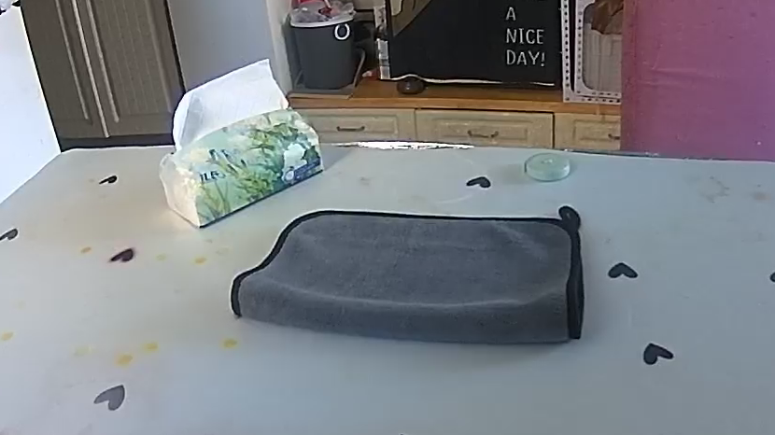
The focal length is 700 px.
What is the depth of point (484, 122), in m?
2.353
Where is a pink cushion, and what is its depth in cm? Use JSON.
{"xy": [737, 71], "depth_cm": 180.2}
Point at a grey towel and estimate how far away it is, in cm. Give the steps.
Position in the image: (347, 273)
Edge pixels: (235, 280), (580, 275)
Apparent size = sqrt((580 - 235)^2 + (280 - 275)^2) = 345 px
Physical size ≈ 29.9 cm
Depth = focal length * physical size / apparent size = 700 * 29.9 / 345 = 60.7 cm
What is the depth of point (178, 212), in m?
0.780
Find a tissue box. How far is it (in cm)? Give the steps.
Position in the image: (249, 160)
Edge pixels: (166, 198), (313, 130)
Apparent size = sqrt((313 - 166)^2 + (198 - 130)^2) = 162 px
Physical size ≈ 18.8 cm
Depth = focal length * physical size / apparent size = 700 * 18.8 / 162 = 81.2 cm
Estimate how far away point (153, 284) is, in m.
0.666
